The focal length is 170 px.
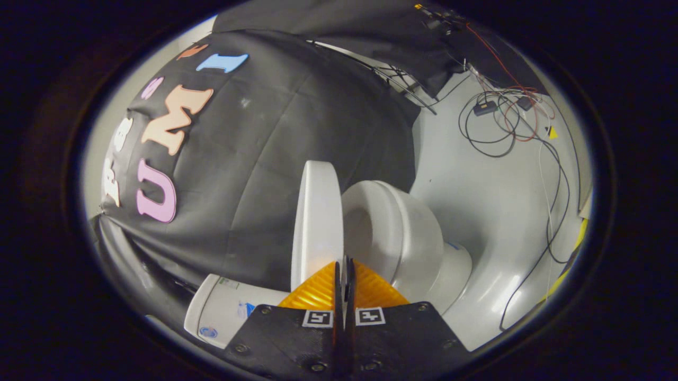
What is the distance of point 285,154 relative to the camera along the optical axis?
2.027 ft

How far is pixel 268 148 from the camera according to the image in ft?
1.955

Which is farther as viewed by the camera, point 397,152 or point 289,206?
point 397,152

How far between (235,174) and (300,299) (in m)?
0.657

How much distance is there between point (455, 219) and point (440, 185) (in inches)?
7.62

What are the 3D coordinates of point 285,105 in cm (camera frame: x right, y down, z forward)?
(-22.8, -41.7, 56.9)

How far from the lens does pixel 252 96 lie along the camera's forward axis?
20.68 inches

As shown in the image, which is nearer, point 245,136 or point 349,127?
point 245,136

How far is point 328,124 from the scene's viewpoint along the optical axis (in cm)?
63.2

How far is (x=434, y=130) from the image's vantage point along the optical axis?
78.7cm

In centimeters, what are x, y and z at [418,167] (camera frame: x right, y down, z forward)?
(39.2, -18.0, 83.3)

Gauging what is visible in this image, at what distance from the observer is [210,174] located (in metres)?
0.549

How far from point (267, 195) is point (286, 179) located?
4.13 inches

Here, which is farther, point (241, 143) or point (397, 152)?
point (397, 152)

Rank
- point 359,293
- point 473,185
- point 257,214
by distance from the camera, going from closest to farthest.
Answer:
point 359,293 → point 473,185 → point 257,214

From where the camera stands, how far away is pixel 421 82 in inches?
29.63

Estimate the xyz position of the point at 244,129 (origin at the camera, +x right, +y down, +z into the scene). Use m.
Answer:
(-0.389, -0.308, 0.553)

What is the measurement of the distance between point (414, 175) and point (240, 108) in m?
0.884

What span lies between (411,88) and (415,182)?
0.836 m

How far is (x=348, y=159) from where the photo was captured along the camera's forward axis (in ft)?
2.262

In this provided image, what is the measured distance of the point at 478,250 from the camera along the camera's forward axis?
1.335 feet

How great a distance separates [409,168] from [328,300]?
2.704 ft

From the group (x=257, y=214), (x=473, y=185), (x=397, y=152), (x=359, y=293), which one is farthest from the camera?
(x=397, y=152)
